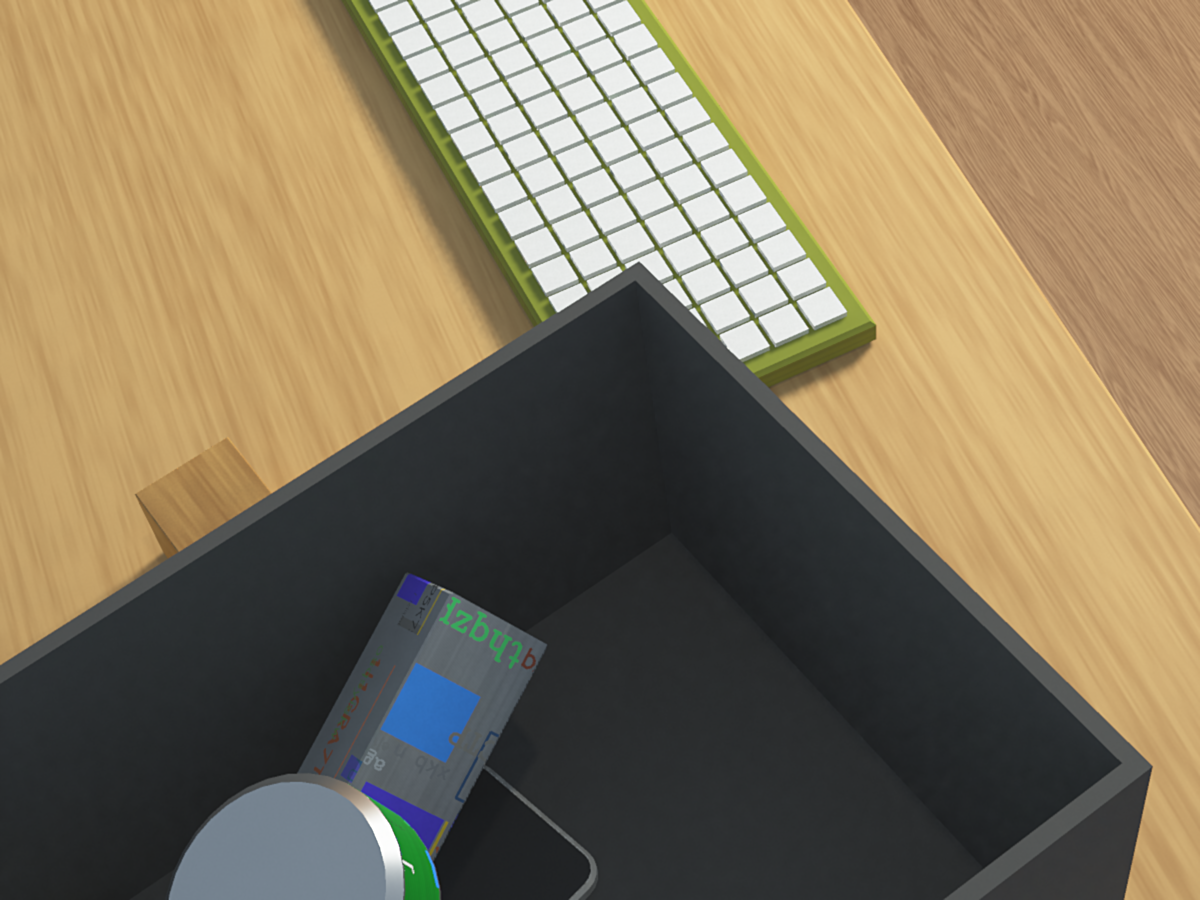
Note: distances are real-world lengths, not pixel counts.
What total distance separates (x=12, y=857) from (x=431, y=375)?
302mm

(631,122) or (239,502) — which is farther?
(631,122)

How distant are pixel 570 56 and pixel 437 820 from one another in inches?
17.41

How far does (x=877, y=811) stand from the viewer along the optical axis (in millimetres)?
853

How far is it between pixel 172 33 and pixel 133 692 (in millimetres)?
477

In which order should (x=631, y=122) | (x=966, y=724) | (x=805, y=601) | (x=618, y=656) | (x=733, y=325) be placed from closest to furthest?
(x=966, y=724) < (x=805, y=601) < (x=618, y=656) < (x=733, y=325) < (x=631, y=122)

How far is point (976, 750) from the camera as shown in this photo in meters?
0.77

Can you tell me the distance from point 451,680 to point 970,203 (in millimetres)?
385

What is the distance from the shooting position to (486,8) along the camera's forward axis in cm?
110.7

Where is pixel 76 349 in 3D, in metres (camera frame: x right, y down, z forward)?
(-0.242, -0.046, 1.030)

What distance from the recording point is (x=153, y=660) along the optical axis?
2.533ft

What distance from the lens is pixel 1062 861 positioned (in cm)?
67.8

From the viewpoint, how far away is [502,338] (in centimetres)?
100.8

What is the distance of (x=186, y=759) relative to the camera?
825 mm

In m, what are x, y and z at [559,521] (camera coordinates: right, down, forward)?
(-0.016, 0.028, 0.875)

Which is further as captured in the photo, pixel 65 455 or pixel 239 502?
pixel 65 455

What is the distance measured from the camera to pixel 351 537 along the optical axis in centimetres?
79.6
